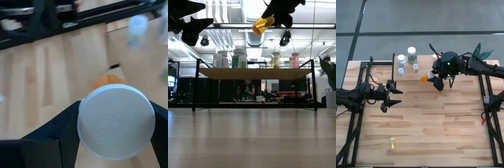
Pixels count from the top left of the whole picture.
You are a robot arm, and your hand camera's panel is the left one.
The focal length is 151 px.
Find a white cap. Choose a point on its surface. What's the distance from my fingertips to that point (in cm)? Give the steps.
Where the fingertips would meet: at (117, 108), depth ≈ 10.9 cm
White cap: at (114, 118), depth ≈ 8.4 cm
Ahead = object depth - fingertip depth = 8.4 - 10.9 = -2.5 cm
Right of the fingertips ≈ -0.4 cm
Down from the fingertips ≈ 0.2 cm
Straight-line distance = √(ahead² + right² + down²) = √((-2.5)² + (-0.4)² + 0.2²) = 2.5 cm
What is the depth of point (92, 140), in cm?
8.6
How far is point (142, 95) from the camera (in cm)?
8.3
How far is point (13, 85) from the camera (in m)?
0.478
